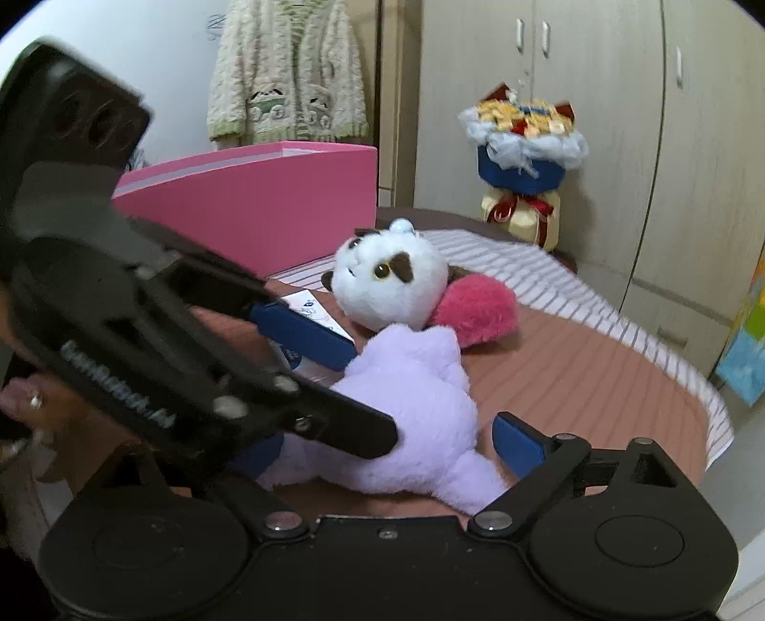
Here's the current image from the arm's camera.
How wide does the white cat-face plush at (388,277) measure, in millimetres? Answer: 72 millimetres
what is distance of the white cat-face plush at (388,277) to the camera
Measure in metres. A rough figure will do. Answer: 0.20 metres
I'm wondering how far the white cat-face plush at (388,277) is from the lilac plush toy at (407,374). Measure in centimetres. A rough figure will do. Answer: 7 centimetres
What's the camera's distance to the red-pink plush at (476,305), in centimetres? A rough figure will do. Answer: 21 centimetres
